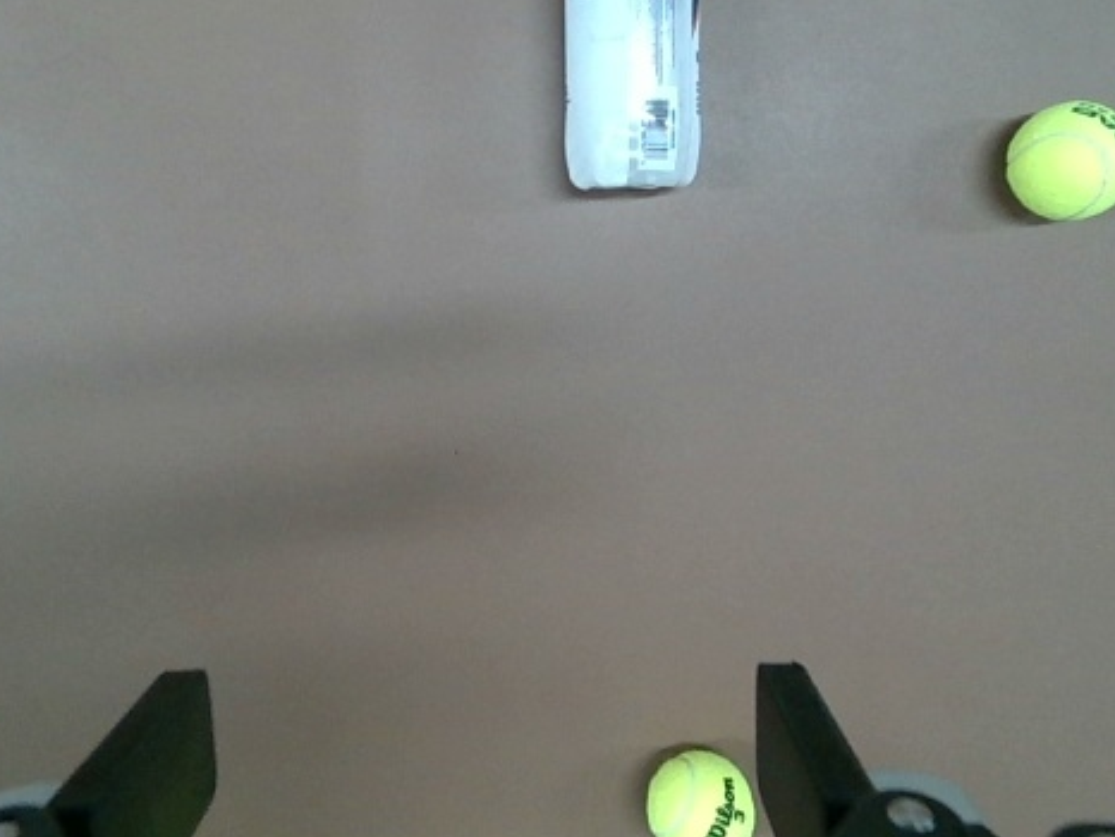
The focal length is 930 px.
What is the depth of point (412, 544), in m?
0.594
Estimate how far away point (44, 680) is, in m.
0.613
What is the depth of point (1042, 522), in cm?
58.4
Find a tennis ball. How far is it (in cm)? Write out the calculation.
Location: (1075, 159)
Edge pixels: (1074, 101), (1074, 218)
Apparent span = 218 - 101 = 117 px
Physical span ≈ 6.4 cm
Depth = focal length · physical span / apparent span = 930 · 6.4 / 117 = 50.9 cm
